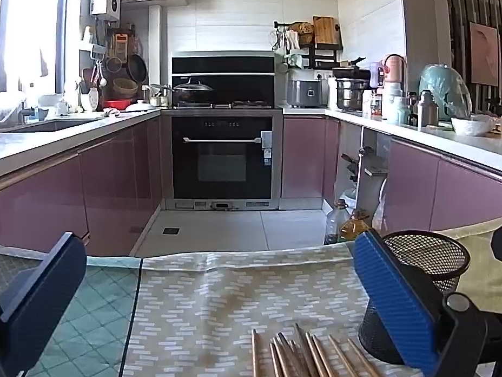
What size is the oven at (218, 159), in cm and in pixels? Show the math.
True size ≈ 86.5 cm
Edge pixels: (164, 159), (280, 159)
Size in pixels = 280 − 164 = 116 px
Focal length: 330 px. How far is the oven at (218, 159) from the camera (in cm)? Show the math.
Distance from the camera = focal length × true size / size in pixels = 330 × 86.5 / 116 = 246.1 cm
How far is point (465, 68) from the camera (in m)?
2.828
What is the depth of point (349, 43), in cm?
261.4
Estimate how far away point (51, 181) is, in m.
0.891
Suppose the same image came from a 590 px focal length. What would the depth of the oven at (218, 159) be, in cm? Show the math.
Distance from the camera = focal length × true size / size in pixels = 590 × 86.5 / 116 = 440.0 cm
